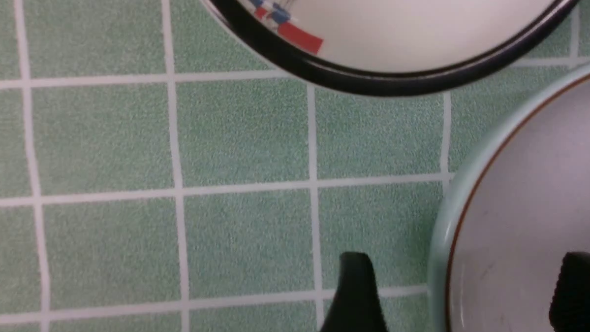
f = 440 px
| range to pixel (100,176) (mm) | 152 |
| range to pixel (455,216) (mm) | 162 |
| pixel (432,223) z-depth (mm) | 162 |
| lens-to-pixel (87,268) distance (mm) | 154 |
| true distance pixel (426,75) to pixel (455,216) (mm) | 74 |
